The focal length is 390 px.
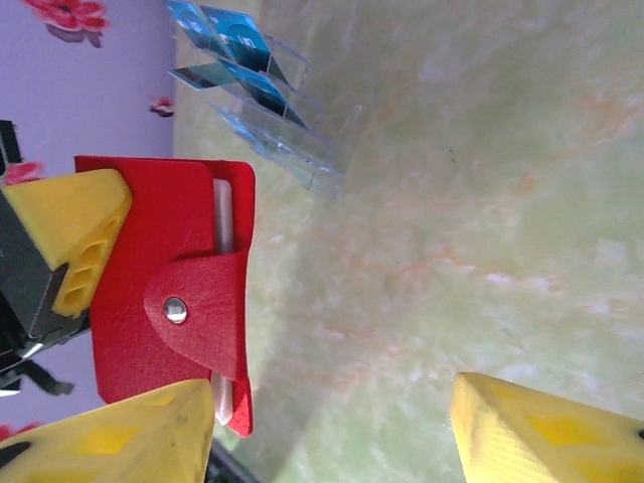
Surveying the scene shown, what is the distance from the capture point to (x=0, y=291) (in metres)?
0.15

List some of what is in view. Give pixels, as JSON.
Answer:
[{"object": "clear rack", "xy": [273, 112]}]

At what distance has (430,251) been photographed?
272 mm

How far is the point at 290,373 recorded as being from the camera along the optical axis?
1.280 feet

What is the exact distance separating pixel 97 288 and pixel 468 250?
0.21 meters

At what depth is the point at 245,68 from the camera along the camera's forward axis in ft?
0.91

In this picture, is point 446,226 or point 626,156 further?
point 446,226

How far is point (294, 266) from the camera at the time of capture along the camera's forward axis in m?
0.39

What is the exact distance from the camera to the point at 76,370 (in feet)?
2.07

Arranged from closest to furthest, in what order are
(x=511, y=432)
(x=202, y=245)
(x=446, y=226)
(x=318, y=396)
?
(x=511, y=432) → (x=202, y=245) → (x=446, y=226) → (x=318, y=396)

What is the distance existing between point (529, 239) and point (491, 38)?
0.13m

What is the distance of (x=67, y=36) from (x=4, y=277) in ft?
2.04

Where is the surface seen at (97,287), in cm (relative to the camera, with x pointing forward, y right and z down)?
(16.5, -9.7, 1.9)

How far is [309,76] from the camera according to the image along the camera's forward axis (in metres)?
0.37

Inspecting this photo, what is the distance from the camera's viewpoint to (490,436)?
0.239ft

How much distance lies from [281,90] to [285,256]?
0.583 feet

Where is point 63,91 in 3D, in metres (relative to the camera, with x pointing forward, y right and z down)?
(0.599, -0.403, -0.233)

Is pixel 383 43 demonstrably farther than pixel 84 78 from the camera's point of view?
No
